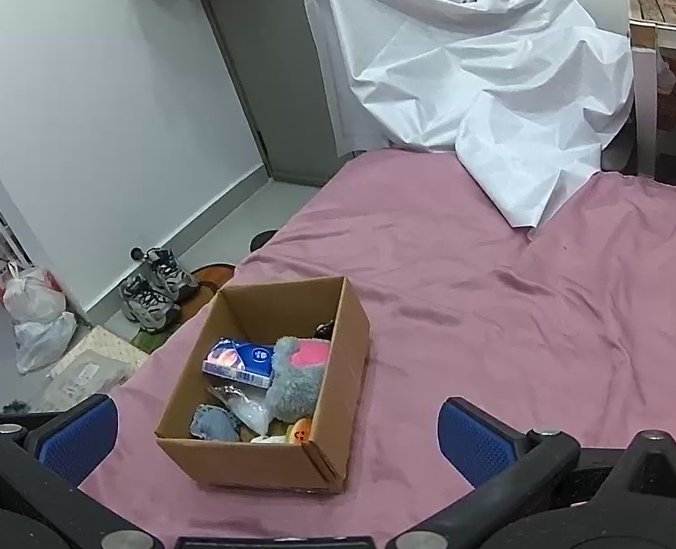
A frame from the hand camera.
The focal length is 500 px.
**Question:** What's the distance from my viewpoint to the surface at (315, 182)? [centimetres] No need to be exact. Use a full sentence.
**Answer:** The photo places the surface at (315, 182) at a depth of 186 cm.

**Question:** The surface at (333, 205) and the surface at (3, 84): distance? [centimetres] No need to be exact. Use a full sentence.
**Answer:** The 3D distance between the surface at (333, 205) and the surface at (3, 84) comes to 105 cm.

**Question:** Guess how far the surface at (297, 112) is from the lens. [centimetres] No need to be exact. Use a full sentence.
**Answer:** In this image, the depth of the surface at (297, 112) is roughly 169 cm.

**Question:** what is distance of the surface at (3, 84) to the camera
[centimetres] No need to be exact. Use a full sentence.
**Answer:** The surface at (3, 84) sits 110 cm from the camera.

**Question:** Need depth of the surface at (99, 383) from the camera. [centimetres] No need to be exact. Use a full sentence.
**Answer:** Relative to the camera, the surface at (99, 383) sits at a depth of 119 cm.

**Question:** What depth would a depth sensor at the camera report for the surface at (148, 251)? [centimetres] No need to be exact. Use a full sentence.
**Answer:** Relative to the camera, the surface at (148, 251) sits at a depth of 163 cm.

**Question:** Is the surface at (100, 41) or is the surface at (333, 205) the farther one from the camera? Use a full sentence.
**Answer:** Between the surface at (333, 205) and the surface at (100, 41), the one that lies farther from the camera is the surface at (100, 41).

